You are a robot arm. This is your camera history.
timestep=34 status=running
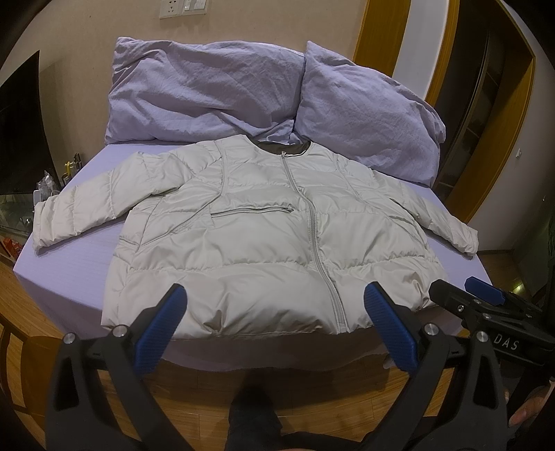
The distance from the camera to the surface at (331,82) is 505 mm.
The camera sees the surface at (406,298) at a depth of 240 mm.
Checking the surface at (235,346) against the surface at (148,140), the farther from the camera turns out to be the surface at (148,140).
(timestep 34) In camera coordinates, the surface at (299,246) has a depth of 290 mm.
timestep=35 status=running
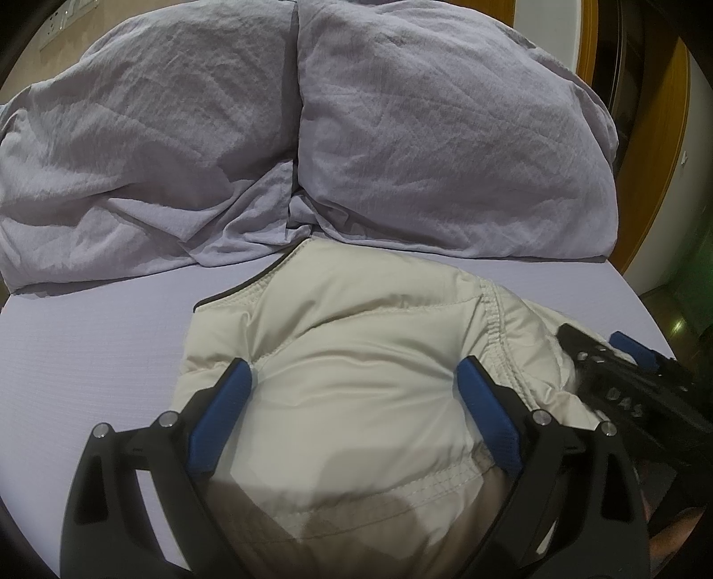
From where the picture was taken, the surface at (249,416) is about 95 mm away.
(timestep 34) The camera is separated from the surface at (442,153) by 1136 mm.
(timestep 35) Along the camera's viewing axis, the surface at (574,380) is 116 mm out.
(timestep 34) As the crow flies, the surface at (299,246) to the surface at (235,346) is 155 mm.
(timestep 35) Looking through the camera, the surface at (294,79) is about 241 mm away.
